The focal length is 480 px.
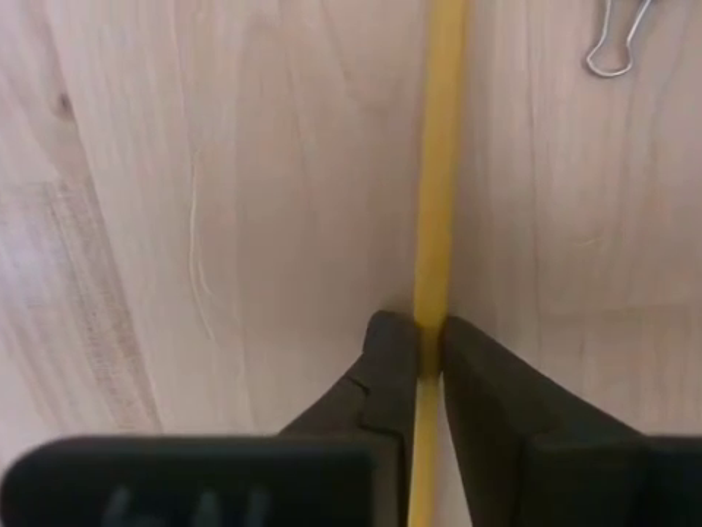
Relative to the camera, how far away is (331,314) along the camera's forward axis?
104mm

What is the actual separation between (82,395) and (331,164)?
0.082m

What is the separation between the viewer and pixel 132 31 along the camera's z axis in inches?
3.69

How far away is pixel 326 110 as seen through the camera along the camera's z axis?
0.305 ft

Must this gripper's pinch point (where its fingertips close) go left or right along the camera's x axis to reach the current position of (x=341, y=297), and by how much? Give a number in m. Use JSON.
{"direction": "left", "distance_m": 0.022}

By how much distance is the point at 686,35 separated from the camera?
0.265ft

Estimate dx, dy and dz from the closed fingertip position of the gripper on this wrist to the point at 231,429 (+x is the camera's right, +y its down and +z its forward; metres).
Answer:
(-0.048, 0.021, 0.007)

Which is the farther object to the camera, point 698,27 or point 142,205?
point 142,205

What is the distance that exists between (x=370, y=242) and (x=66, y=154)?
0.065 m

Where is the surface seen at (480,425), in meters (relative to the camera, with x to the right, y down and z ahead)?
(0.022, 0.027, 0.077)

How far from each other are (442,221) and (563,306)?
3.2cm

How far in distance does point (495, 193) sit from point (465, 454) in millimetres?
51

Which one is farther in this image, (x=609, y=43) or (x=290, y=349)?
(x=290, y=349)

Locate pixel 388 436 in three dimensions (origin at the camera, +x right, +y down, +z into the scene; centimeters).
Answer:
(0.4, 2.1, 5.6)

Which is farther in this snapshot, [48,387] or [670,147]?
[48,387]

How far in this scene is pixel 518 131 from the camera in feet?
0.292

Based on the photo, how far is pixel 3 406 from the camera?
0.121 meters

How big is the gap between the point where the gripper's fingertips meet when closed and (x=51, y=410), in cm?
9.4

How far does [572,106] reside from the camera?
8.7 centimetres

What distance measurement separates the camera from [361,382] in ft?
0.232

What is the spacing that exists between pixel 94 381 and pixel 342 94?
87mm

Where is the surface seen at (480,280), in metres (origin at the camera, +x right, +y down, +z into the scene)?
(0.027, 0.004, 0.098)

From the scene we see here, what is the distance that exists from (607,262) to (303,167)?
0.214 ft

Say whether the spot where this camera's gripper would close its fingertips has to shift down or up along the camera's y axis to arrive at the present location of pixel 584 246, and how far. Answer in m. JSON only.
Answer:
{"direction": "up", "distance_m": 0.022}

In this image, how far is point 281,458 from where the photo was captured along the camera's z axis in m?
0.034
